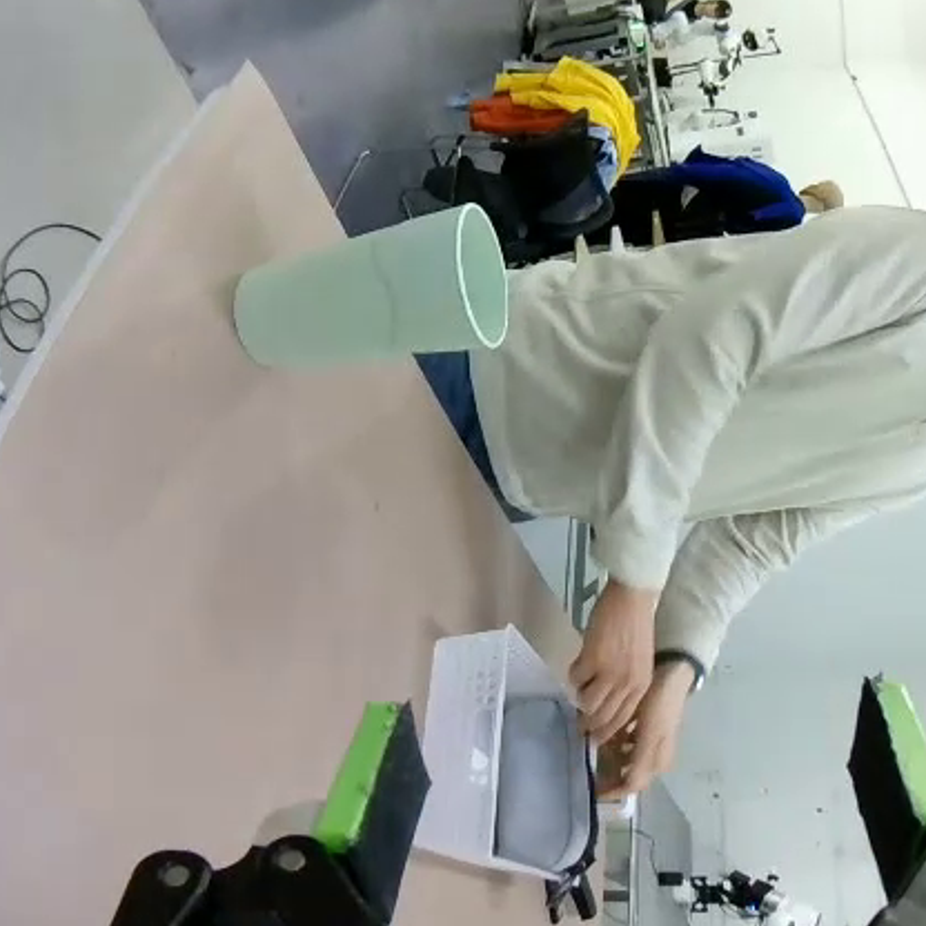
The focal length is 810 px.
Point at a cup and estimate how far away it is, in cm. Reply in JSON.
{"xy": [372, 292], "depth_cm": 44.1}
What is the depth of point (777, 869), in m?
3.29
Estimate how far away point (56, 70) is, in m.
1.13
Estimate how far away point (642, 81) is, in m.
3.63
